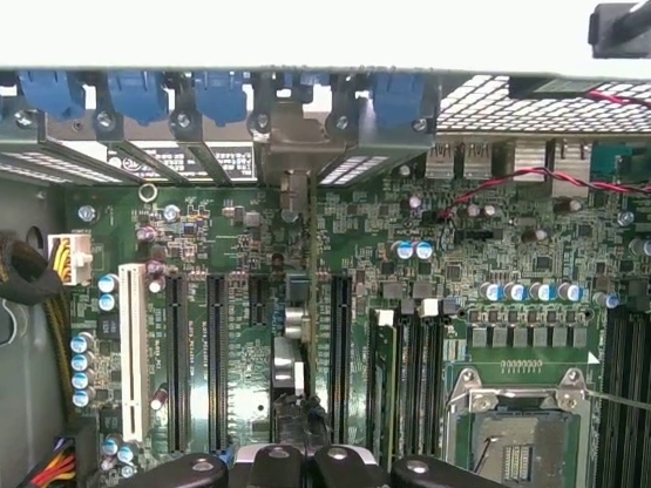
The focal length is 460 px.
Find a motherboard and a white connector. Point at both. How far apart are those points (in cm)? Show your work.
Motherboard: at (446, 320), depth ≈ 22.2 cm
White connector: at (73, 245), depth ≈ 20.7 cm
Offset in the image plane ≈ 17.7 cm
Depth offset = 22.2 - 20.7 = 1.5 cm
Straight-line distance = sqrt(offset in the image plane^2 + depth offset^2) = sqrt(17.7^2 + 1.5^2) = 17.8 cm
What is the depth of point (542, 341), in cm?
23.0
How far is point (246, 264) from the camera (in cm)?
23.1
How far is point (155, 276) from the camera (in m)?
0.226
